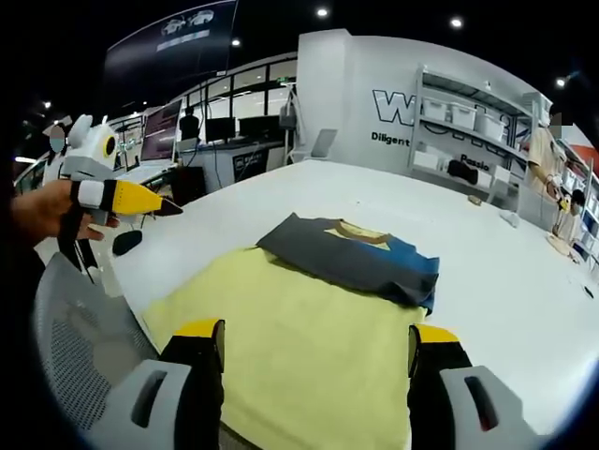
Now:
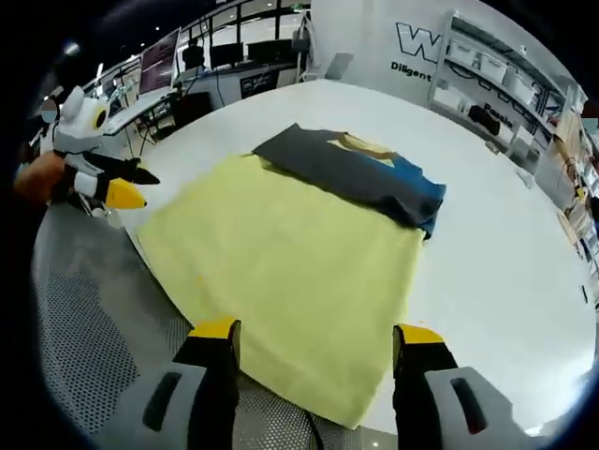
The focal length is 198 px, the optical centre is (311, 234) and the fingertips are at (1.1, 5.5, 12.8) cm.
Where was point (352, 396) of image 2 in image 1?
out of view
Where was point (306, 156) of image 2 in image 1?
[308, 248]
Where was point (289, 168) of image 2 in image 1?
[293, 261]
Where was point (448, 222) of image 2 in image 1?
[447, 288]
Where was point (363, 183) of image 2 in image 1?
[364, 272]
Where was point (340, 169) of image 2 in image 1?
[340, 259]
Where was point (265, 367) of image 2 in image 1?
[290, 447]
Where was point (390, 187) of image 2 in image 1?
[389, 272]
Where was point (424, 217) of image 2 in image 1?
[424, 295]
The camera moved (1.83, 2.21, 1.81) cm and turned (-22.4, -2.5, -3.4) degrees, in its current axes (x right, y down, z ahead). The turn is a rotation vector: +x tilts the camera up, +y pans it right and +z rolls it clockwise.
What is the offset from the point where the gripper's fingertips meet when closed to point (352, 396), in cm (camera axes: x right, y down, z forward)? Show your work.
Same point in image 1: out of view, so can't triangulate
Depth: about 12.9 cm
Right of the camera: about 3.6 cm
Down from the camera: about 14.3 cm
Offset = (right, down, depth) - fingertips = (3.6, 14.3, 12.9) - (1.1, 5.5, 12.8) = (2.5, 8.8, 0.1) cm
Is that point where the fingertips would close? no
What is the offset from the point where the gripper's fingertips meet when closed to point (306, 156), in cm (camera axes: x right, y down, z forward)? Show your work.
Same point in image 1: (308, 248)
Lens distortion: too large to triangulate
Depth: about 31.7 cm
Right of the camera: about -0.8 cm
Down from the camera: about -13.3 cm
Offset = (right, down, depth) - fingertips = (-0.8, -13.3, 31.7) - (1.1, 5.5, 12.8) = (-1.9, -18.8, 18.9) cm
Is that point where the fingertips would close? no
